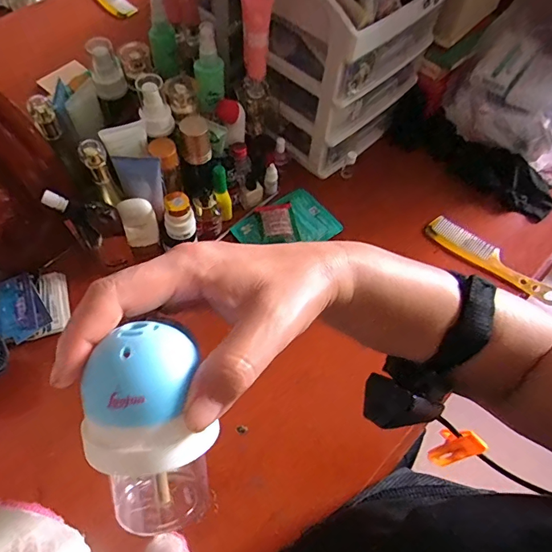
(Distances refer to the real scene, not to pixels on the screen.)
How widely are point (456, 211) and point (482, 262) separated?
0.627ft

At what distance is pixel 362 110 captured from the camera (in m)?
0.712

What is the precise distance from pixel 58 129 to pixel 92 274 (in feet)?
0.652

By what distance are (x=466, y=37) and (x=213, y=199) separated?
485 mm

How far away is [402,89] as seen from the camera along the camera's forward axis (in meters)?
0.797

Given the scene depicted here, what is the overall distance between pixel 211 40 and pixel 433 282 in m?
0.471

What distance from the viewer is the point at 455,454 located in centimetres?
38.0

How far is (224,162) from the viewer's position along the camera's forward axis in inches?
25.86

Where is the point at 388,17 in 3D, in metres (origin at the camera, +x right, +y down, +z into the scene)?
(0.141, -0.325, 0.603)

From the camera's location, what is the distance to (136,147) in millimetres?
580

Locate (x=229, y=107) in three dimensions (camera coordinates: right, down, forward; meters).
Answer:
(-0.067, -0.227, 0.624)

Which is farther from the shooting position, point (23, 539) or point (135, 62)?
point (135, 62)

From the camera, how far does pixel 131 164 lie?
0.577 meters

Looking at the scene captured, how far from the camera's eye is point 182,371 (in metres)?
0.170

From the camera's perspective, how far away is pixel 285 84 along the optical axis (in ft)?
2.264

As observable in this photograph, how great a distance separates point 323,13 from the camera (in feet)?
1.886

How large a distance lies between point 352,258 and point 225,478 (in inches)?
14.93

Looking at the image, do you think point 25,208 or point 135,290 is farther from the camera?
point 25,208

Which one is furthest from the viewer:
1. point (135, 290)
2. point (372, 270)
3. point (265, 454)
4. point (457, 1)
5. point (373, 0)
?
point (457, 1)

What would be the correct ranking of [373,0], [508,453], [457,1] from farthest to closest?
1. [457,1]
2. [373,0]
3. [508,453]

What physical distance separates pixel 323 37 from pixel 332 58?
2.7 cm

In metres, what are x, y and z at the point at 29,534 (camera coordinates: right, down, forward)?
(-0.118, 0.124, 0.189)

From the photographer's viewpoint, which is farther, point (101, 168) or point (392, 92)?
point (392, 92)
